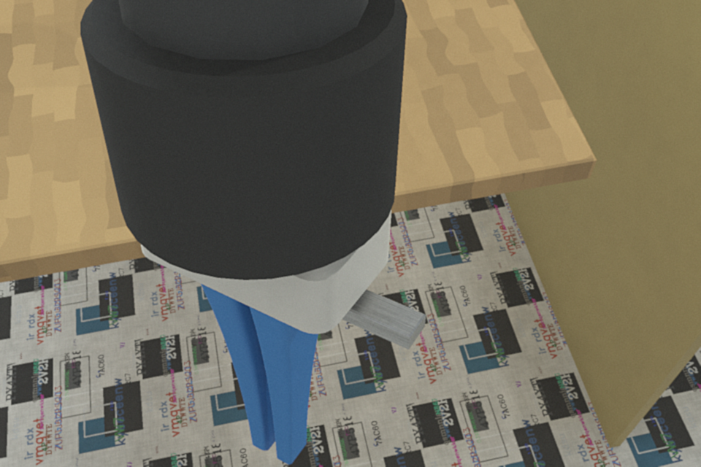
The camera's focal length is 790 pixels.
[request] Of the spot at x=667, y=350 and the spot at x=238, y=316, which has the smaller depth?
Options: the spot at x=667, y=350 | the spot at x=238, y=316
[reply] the spot at x=238, y=316
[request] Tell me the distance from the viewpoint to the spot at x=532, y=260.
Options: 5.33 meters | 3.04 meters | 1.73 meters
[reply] 1.73 meters
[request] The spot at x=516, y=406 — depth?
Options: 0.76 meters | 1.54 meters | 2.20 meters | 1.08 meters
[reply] 1.54 meters
